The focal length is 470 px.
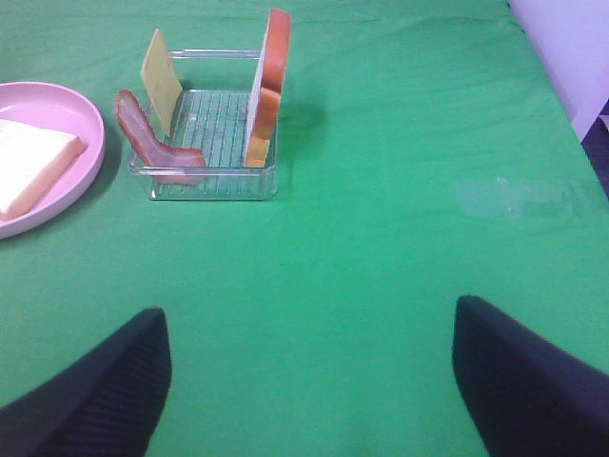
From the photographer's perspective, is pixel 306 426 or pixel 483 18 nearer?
pixel 306 426

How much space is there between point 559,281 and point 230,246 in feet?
0.935

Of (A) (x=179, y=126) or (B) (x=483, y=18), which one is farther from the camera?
(B) (x=483, y=18)

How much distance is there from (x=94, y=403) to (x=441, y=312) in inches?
13.32

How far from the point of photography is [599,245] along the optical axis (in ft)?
1.424

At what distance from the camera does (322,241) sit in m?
0.432

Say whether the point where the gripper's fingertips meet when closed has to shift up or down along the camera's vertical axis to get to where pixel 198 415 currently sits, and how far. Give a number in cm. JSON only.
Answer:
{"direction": "down", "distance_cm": 11.1}

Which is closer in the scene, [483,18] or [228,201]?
[228,201]

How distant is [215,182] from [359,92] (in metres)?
0.221

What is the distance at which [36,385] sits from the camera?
81 millimetres

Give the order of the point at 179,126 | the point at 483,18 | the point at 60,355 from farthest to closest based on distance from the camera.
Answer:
the point at 483,18, the point at 179,126, the point at 60,355

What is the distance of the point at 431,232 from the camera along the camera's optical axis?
44.0 cm

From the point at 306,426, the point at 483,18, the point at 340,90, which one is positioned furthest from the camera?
the point at 483,18

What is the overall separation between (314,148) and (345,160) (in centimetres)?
3.8

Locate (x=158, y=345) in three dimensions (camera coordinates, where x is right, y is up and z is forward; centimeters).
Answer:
(-3.8, -3.5, 12.5)

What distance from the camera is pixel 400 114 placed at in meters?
0.547

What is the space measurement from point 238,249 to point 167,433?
0.156 meters

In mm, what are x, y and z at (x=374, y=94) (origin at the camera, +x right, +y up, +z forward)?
(83, 140, 569)

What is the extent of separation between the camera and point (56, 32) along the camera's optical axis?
63.9cm

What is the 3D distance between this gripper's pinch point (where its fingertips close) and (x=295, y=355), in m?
0.255

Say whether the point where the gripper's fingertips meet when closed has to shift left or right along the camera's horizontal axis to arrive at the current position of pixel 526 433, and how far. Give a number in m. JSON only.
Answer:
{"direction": "right", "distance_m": 0.044}

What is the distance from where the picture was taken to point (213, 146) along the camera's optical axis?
510mm

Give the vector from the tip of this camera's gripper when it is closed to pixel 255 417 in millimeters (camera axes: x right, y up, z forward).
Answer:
(-34, -113, 215)

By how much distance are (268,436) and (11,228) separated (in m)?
0.277

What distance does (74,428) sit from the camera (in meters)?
0.081

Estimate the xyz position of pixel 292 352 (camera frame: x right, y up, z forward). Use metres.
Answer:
(-0.009, -0.108, 0.365)

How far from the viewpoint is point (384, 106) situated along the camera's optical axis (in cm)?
55.6
